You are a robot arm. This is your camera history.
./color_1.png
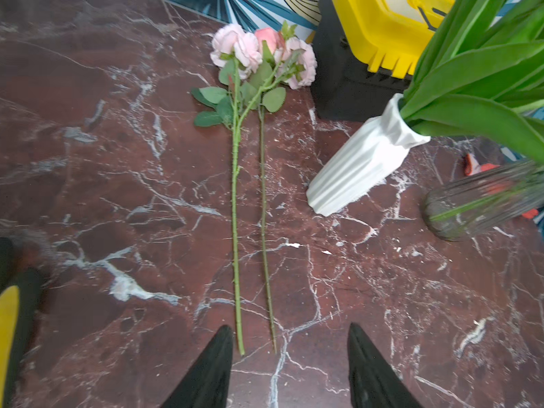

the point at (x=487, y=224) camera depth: 352 millimeters
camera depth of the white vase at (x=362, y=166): 245 millimeters
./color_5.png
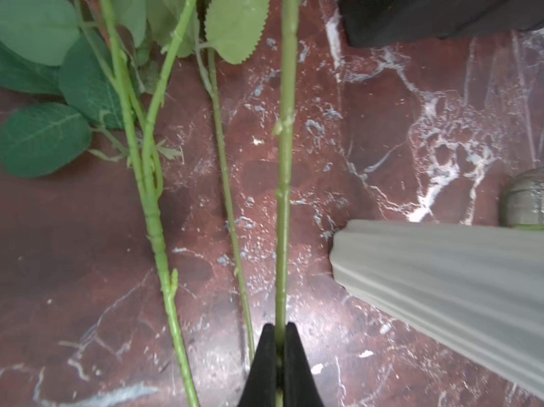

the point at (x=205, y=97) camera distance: 147 millimeters
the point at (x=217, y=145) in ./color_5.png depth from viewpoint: 149 millimeters
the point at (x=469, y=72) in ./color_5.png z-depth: 247 millimeters
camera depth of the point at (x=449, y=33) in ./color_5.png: 212 millimeters
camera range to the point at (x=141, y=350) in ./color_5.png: 135 millimeters
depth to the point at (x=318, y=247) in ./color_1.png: 335 millimeters
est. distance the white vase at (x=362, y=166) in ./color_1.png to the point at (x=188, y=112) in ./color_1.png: 265 millimeters
